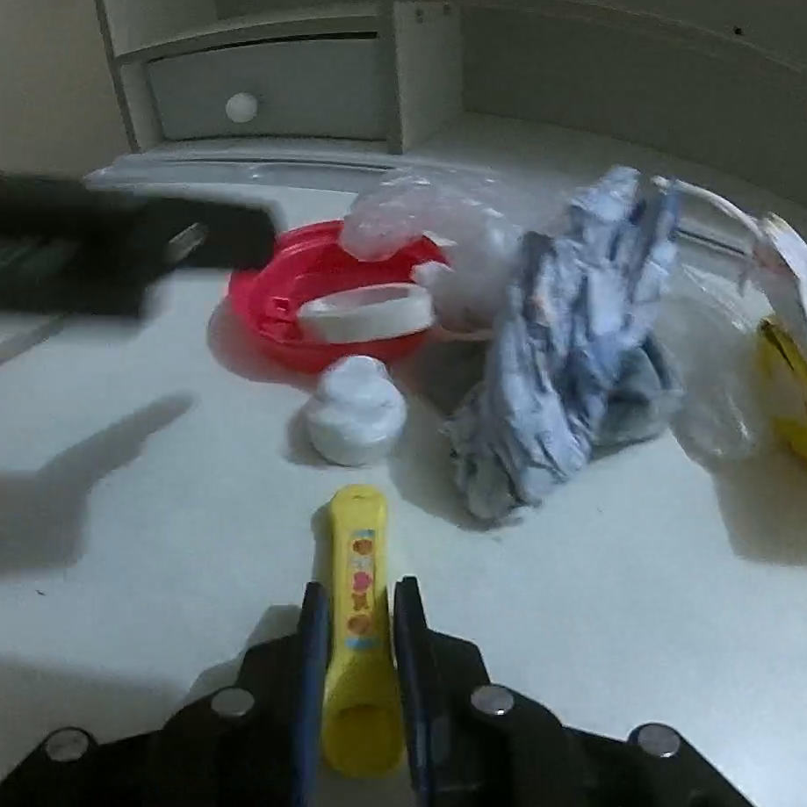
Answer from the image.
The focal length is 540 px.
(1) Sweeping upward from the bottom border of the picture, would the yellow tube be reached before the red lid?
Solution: Yes
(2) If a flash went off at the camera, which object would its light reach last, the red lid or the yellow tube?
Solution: The red lid
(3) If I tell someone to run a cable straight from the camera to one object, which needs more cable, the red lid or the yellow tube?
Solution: The red lid
